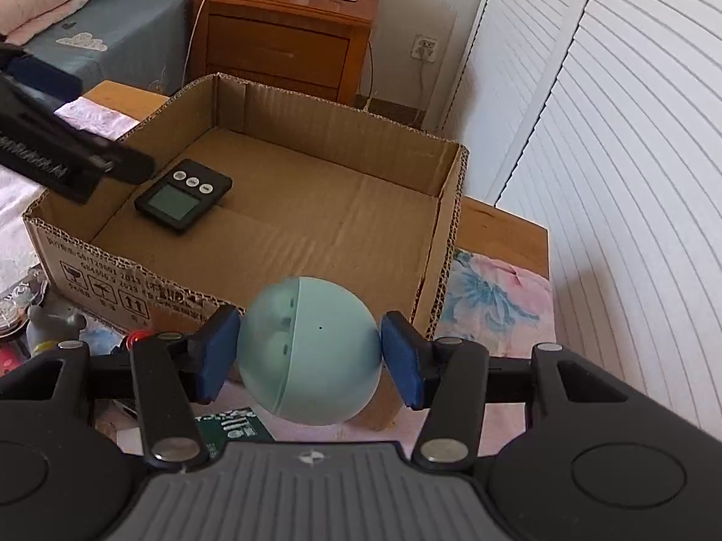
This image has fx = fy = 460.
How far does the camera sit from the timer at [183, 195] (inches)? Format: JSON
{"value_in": 13.8}
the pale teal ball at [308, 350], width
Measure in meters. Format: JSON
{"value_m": 0.042}
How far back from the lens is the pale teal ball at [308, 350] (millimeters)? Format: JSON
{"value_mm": 119}
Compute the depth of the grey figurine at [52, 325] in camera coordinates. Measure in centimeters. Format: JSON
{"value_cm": 23.5}
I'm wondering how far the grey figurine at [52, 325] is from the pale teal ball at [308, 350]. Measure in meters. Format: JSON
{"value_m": 0.195}
